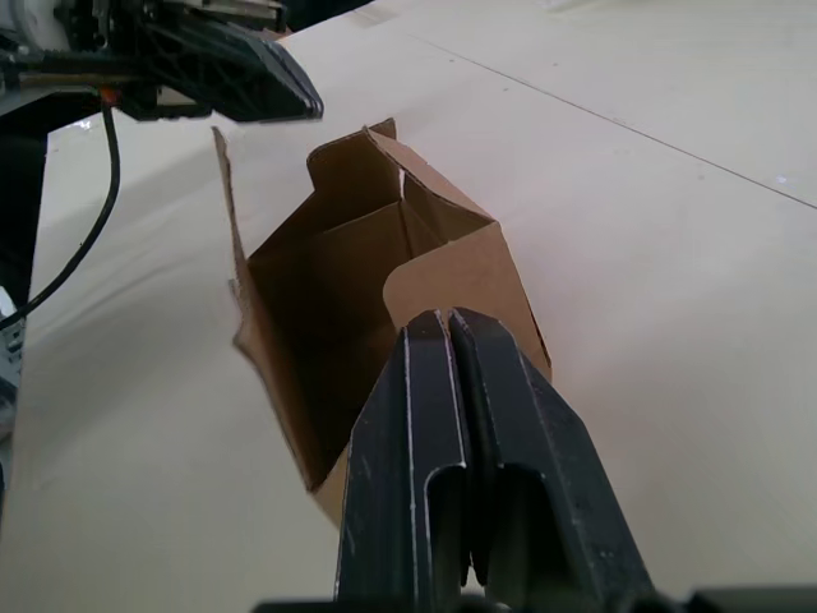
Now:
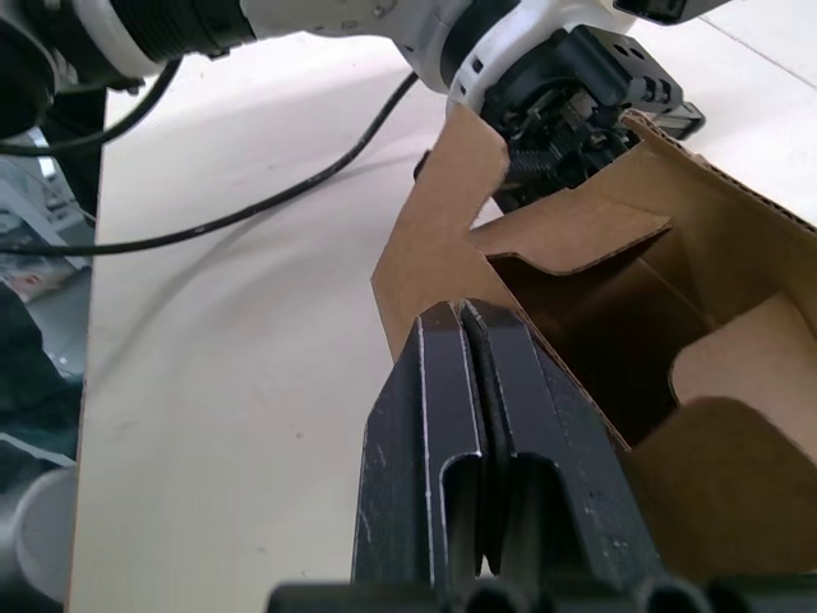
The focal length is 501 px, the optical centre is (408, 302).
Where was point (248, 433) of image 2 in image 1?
[158, 473]
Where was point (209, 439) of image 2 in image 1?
[123, 485]
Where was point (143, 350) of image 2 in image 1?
[66, 420]
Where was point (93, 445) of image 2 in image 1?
[16, 511]
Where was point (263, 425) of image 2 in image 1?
[171, 463]
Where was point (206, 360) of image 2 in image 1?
[122, 418]
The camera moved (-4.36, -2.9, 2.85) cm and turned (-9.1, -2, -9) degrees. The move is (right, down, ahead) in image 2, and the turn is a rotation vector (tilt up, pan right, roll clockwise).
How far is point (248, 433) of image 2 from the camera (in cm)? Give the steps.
Same point in image 1: (158, 473)
Lens distortion: small
With the camera's turn undone = (158, 473) rotated by (9.1, 2, 9) degrees = (171, 349)
Shift in y = 349 - 433 = -84 px
Pixels from centre = 349 - 302 = 47 px
Depth = (focal length × move down - pixels from centre × move ahead) / shift = (501 × (-2.9) - 47 × 2.85) / (-84) = (-1452.9 - 133.95) / (-84) = -1586.85 / (-84) = 18.9 cm
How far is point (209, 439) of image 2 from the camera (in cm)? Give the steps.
Same point in image 1: (123, 485)
Lens distortion: small
With the camera's turn undone = (123, 485) rotated by (9.1, 2, 9) degrees = (138, 355)
Shift in y = 355 - 439 = -84 px
Pixels from centre = 355 - 302 = 53 px
Depth = (focal length × move down - pixels from centre × move ahead) / shift = (501 × (-2.9) - 53 × 2.85) / (-84) = (-1452.9 - 151.05) / (-84) = -1603.95 / (-84) = 19.1 cm
